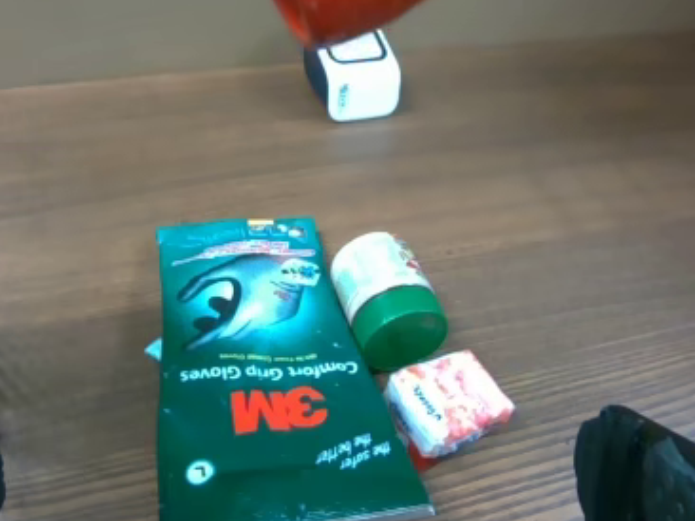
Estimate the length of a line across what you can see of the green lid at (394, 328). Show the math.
True size ≈ 6.0 cm
Edges: (360, 343), (441, 310)
Apparent size = √((441 - 360)² + (343 - 310)²) = 87 px
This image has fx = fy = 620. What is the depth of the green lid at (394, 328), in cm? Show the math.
Distance = focal length · true size / apparent size = 620 · 6.0 / 87 = 42.8 cm
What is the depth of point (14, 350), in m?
0.448
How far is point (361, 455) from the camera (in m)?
0.343
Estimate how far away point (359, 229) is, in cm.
57.3
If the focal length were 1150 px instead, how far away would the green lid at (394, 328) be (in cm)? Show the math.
Distance = focal length · true size / apparent size = 1150 · 6.0 / 87 = 79.3 cm
